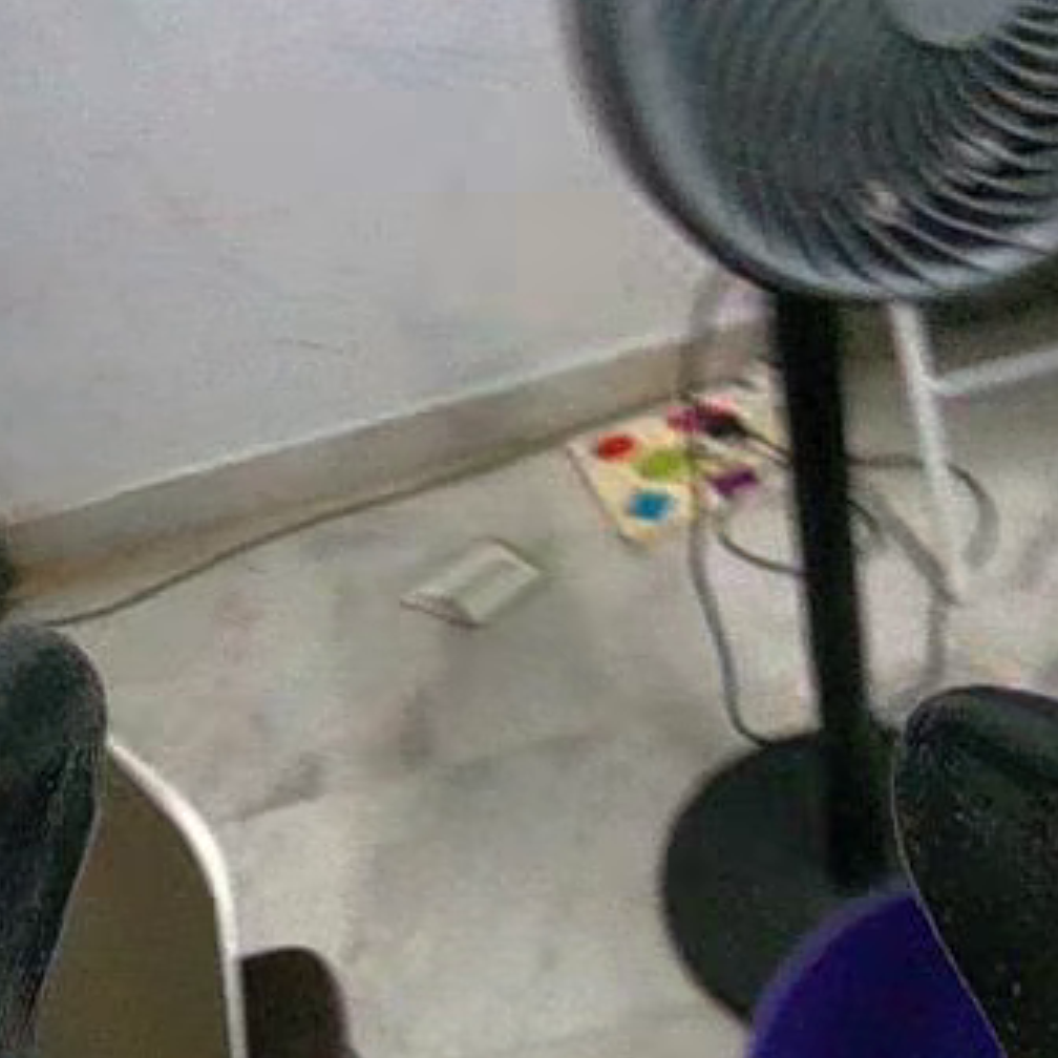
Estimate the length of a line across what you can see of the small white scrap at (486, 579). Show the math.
Actual size ~ 10.8 cm
Edges: (436, 615), (521, 555)
Size in the image = sqrt((521 - 436)**2 + (615 - 555)**2) = 104 px
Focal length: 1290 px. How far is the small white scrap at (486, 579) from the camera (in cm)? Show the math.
Depth = focal length * actual size / size in the image = 1290 * 10.8 / 104 = 134.0 cm
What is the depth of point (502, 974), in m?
0.97
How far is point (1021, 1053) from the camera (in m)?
0.09
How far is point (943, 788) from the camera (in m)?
0.10
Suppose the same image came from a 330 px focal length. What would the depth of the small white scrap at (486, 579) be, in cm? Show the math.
Depth = focal length * actual size / size in the image = 330 * 10.8 / 104 = 34.3 cm
